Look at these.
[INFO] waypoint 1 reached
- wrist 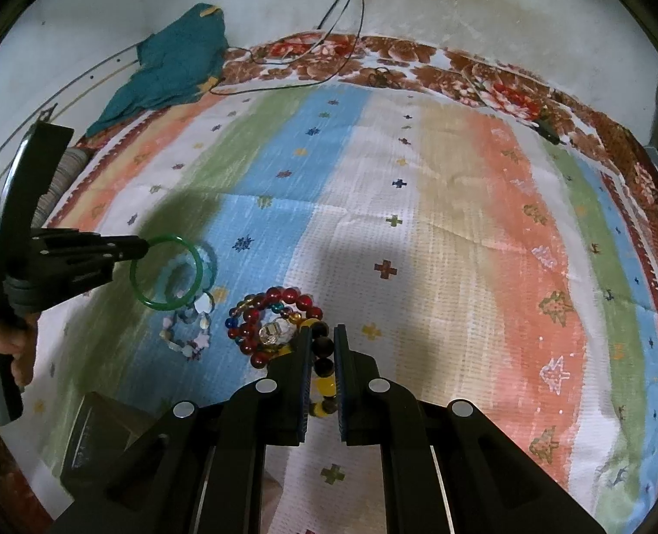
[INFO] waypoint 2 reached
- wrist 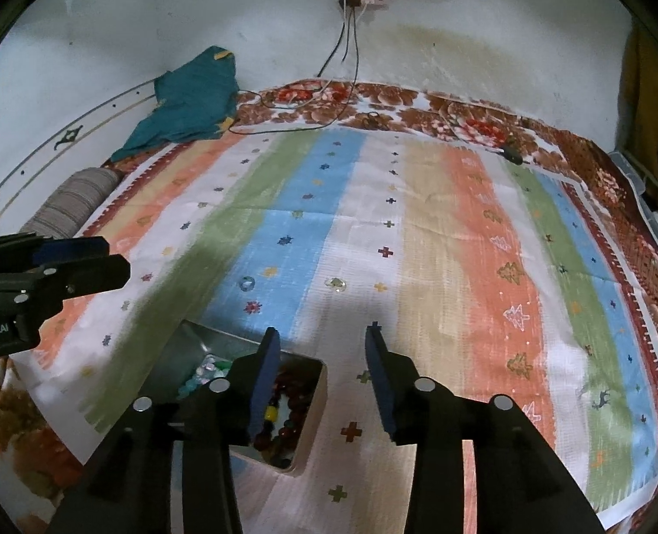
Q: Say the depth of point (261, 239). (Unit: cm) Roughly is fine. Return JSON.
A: {"value_cm": 38}
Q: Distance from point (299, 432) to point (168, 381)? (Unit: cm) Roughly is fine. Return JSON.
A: {"value_cm": 13}
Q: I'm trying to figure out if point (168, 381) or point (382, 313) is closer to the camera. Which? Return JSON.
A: {"value": "point (168, 381)"}
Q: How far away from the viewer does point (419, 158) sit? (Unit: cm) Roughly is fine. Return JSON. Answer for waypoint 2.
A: {"value_cm": 56}
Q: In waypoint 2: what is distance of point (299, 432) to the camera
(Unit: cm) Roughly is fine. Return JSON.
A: {"value_cm": 20}
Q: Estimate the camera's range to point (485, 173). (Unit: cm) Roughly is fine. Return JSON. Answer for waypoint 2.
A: {"value_cm": 52}
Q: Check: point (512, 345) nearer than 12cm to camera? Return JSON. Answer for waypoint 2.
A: {"value": false}
